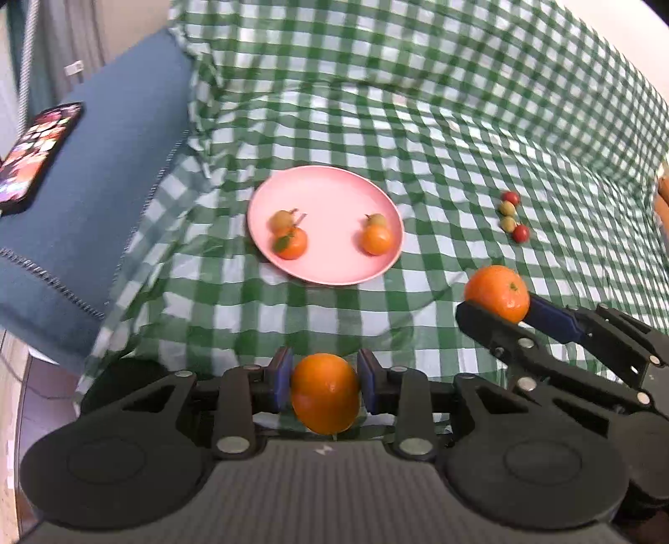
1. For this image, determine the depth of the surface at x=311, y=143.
49.6 centimeters
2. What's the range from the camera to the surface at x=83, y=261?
22.2 centimeters
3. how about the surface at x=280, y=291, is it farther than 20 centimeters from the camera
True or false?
true
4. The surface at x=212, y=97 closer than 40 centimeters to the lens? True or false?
false
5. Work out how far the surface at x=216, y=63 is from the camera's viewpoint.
46.3 centimeters
